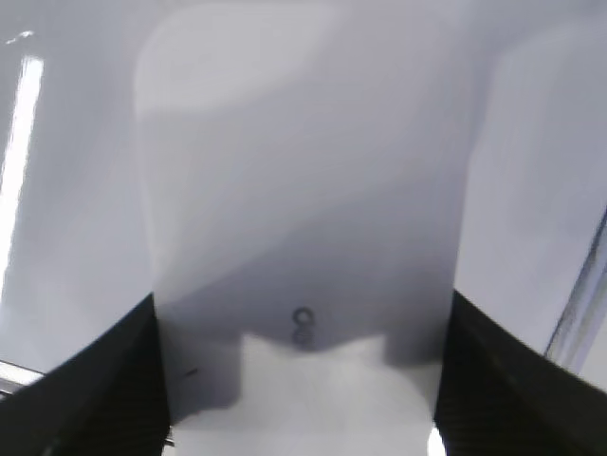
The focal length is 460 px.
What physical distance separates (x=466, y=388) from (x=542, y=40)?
18.4 cm

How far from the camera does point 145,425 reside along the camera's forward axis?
0.09m

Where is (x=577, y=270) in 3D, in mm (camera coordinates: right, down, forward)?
(142, 31, 245)

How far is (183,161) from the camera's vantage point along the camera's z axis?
0.09 metres

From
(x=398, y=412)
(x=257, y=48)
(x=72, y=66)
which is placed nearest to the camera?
(x=257, y=48)

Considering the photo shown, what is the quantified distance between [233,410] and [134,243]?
169 mm

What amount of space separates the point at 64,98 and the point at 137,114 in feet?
0.12

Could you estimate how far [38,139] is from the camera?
0.24 metres

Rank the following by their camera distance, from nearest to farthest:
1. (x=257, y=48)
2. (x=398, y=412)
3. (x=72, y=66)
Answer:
(x=257, y=48) → (x=398, y=412) → (x=72, y=66)

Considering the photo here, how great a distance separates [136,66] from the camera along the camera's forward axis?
22.8 centimetres

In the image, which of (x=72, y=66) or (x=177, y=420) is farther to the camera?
(x=72, y=66)

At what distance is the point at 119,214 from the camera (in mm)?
247

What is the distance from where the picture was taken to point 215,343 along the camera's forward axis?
97 mm

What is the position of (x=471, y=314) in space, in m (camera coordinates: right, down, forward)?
(0.034, 0.021, 0.096)

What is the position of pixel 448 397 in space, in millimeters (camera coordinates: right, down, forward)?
(30, 39, 98)

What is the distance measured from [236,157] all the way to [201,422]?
0.06 metres

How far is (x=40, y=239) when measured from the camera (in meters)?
0.25

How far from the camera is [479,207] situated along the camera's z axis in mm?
239

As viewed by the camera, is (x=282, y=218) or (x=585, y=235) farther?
(x=585, y=235)

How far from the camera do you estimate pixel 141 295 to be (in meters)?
0.26

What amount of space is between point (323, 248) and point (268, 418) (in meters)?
0.04

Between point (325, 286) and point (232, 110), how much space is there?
0.04m
